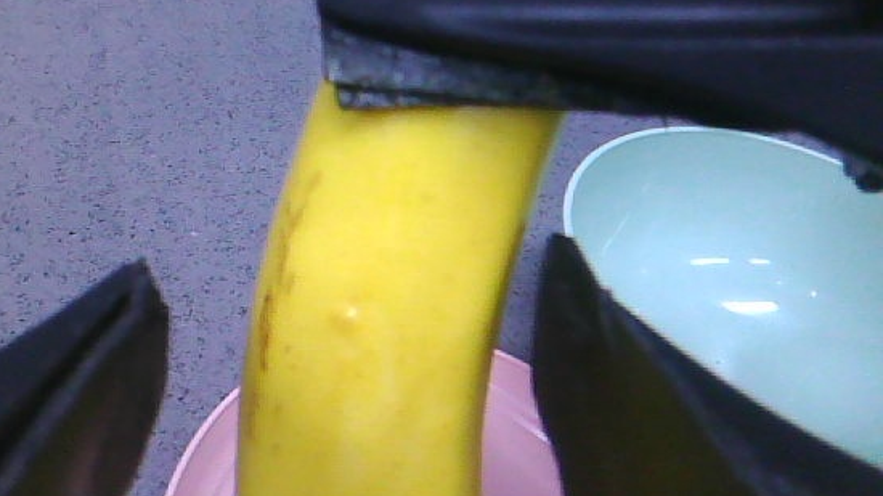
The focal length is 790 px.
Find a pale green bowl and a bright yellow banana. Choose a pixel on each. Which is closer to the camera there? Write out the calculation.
Pale green bowl: pixel (739, 239), depth ≈ 42.0 cm
Bright yellow banana: pixel (406, 203), depth ≈ 10.0 cm
Depths: 10.0 < 42.0
Answer: bright yellow banana
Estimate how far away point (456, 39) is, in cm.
9.0
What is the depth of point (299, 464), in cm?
10.7
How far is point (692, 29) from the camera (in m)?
0.089
